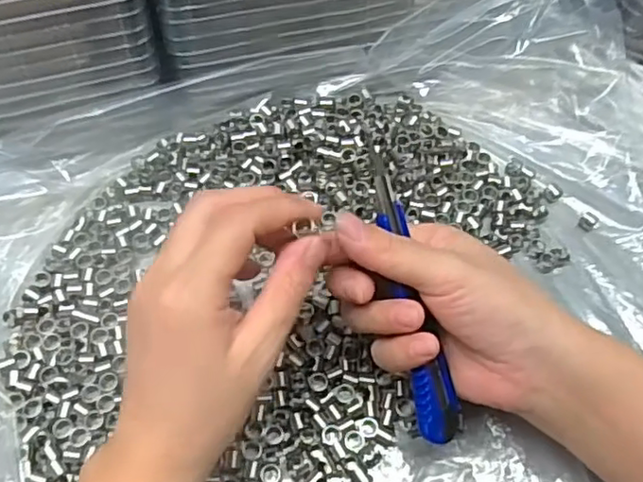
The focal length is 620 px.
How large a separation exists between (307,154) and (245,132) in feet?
0.144

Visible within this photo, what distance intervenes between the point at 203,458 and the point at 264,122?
23.2 centimetres

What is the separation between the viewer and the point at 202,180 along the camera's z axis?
15.65 inches

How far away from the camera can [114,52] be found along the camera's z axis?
1.184ft

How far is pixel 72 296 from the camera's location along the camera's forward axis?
35.8 cm

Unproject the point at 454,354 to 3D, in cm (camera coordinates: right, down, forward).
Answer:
(6.3, 5.4, 29.8)

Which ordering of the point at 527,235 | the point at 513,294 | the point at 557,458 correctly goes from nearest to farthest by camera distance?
the point at 513,294
the point at 557,458
the point at 527,235

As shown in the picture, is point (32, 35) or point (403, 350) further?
point (32, 35)

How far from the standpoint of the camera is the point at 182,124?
0.422 m

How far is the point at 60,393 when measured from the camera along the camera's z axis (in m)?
0.329

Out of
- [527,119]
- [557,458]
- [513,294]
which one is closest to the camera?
[513,294]

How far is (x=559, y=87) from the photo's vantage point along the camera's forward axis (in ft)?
1.401

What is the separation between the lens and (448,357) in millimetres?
301

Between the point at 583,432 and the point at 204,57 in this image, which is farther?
the point at 204,57

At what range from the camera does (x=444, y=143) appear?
1.347 feet

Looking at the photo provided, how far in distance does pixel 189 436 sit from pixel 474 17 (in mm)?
311

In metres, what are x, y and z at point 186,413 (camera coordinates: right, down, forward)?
(-0.052, 0.067, 0.243)

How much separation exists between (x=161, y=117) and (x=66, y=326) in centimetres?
15.0

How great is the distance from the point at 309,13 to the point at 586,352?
0.250 meters

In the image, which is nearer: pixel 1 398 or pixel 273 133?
pixel 1 398

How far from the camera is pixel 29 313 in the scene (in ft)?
1.149

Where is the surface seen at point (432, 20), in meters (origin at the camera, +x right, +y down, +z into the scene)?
(0.072, -0.144, 0.406)

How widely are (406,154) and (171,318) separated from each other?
0.217m
